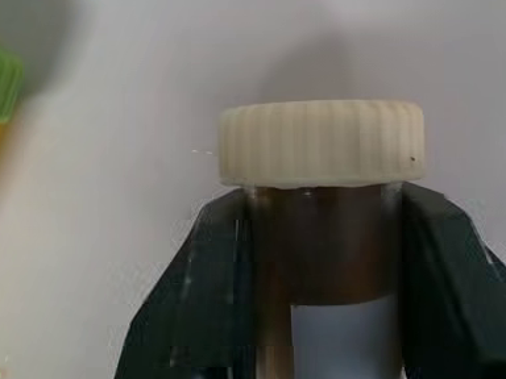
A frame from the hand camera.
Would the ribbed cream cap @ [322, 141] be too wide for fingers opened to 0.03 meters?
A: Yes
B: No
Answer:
B: No
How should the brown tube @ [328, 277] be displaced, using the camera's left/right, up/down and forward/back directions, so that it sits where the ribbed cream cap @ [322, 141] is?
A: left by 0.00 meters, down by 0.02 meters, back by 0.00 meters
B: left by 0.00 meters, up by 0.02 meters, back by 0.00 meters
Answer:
B: left by 0.00 meters, up by 0.02 meters, back by 0.00 meters
